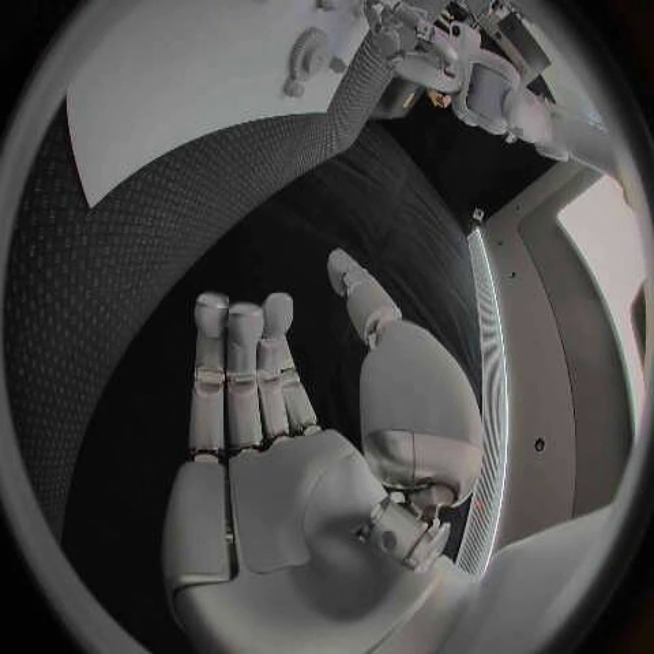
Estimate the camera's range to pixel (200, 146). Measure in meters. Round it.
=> 0.12
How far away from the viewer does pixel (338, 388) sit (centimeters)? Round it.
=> 61
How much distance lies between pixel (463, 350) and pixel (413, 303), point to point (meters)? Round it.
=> 0.60
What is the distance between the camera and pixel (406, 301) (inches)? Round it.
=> 36
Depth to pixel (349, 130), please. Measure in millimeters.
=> 456
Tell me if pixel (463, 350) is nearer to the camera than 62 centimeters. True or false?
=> false
